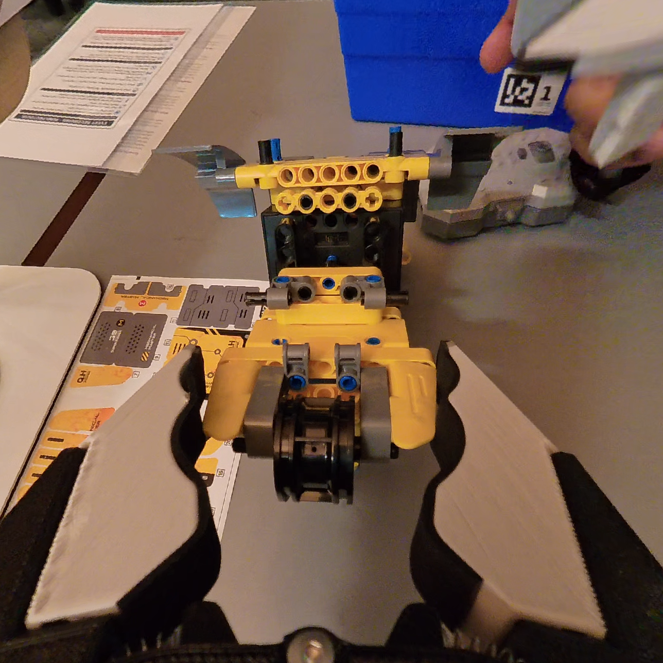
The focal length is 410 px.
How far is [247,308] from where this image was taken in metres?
0.282

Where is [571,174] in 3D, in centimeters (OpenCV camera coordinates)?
(14.8, -9.3, 28.0)

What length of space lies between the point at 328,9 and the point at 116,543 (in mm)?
575

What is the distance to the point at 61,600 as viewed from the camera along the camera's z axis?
0.180 ft

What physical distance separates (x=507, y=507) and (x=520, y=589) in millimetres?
16

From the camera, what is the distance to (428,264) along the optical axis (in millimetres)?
290

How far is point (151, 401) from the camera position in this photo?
0.332 ft

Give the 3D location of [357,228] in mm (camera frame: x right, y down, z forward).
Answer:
(9, -37, 168)

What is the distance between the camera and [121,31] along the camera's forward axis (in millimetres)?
522

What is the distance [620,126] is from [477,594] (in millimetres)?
165

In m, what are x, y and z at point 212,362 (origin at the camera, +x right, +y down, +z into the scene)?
(-0.076, 0.022, 0.259)

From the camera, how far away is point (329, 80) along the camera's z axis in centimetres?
42.5

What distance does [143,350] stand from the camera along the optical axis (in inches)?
10.60

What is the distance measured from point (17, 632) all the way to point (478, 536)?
71 millimetres

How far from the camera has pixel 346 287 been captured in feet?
0.488

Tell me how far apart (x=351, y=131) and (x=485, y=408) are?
33.2cm

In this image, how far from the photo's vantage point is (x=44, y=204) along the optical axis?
1.192 ft
